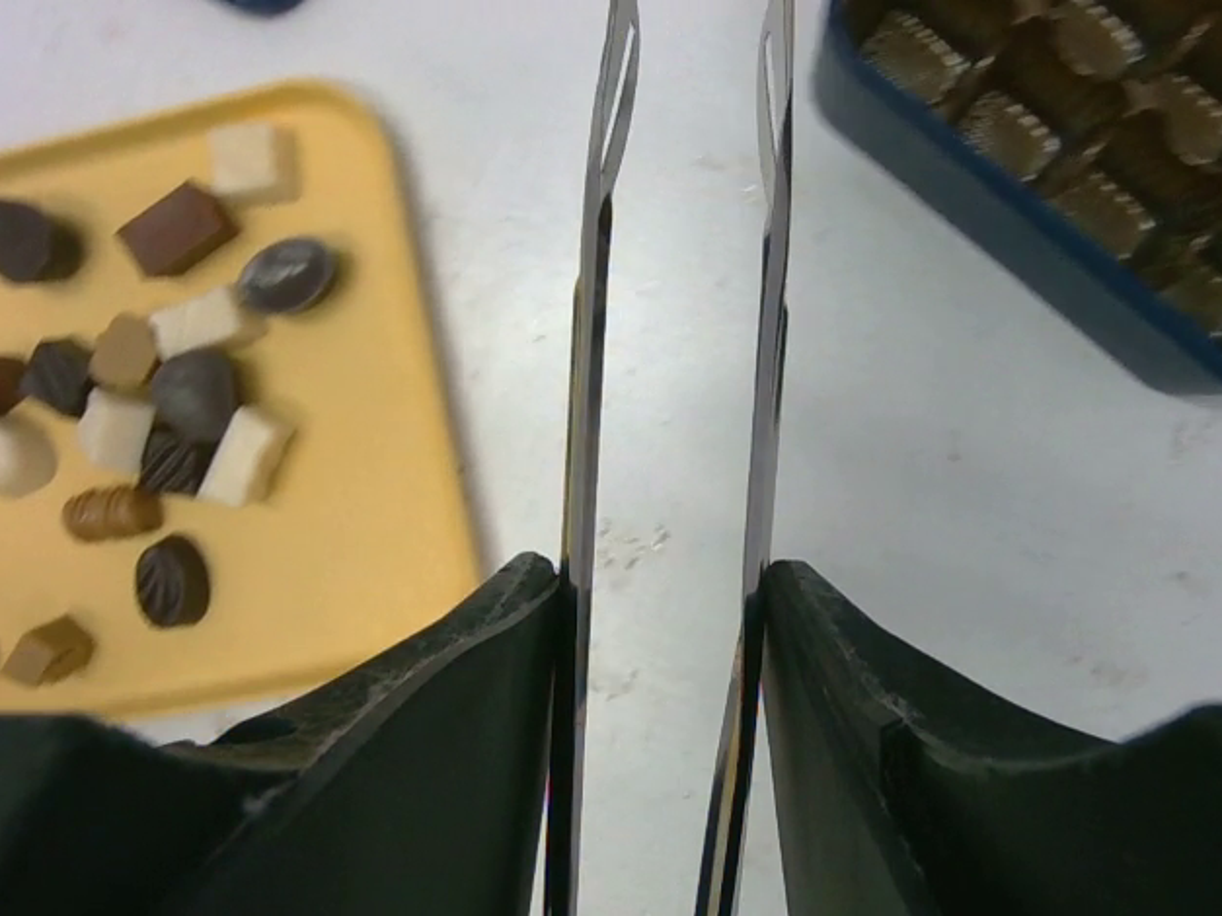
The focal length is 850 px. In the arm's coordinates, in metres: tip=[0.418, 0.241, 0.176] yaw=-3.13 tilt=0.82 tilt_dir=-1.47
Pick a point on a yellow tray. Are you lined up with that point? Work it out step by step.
Yellow tray: pixel (340, 560)
Where the gripper would land if lowered straight down: (705, 491)
Offset right in the image ~ -0.140 m
Offset up in the image ~ -0.028 m
Image right, in the arm's axes = (cos(yaw), sin(yaw)) = (cos(-3.13), sin(-3.13)) = (-1.000, -0.012)
Image up, in the arm's axes = (-sin(yaw), cos(yaw)) = (0.012, -1.000)
Move = offset right * image right + offset up * image up = -0.140 * (-1.000, -0.012) + (-0.028) * (0.012, -1.000) = (0.140, 0.030) m
Goal = tip + move = (0.418, 0.241) + (0.140, 0.030) = (0.558, 0.271) m
Distance to move = sqrt(0.140**2 + 0.030**2) = 0.143 m
Lined up (within 0.02 m)? 0.143 >= 0.02, so no
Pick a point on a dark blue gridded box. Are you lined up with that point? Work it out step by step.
Dark blue gridded box: pixel (1133, 108)
Where the gripper would land if lowered straight down: (705, 491)
Offset right in the image ~ 0.127 m
Offset up in the image ~ 0.119 m
Image right, in the arm's axes = (cos(yaw), sin(yaw)) = (cos(-3.13), sin(-3.13)) = (-1.000, -0.012)
Image up, in the arm's axes = (-sin(yaw), cos(yaw)) = (0.012, -1.000)
Move = offset right * image right + offset up * image up = 0.127 * (-1.000, -0.012) + 0.119 * (0.012, -1.000) = (-0.126, -0.121) m
Goal = tip + move = (0.418, 0.241) + (-0.126, -0.121) = (0.292, 0.120) m
Distance to move = sqrt((-0.126)**2 + (-0.121)**2) = 0.175 m
Lined up (within 0.02 m)? 0.175 >= 0.02, so no
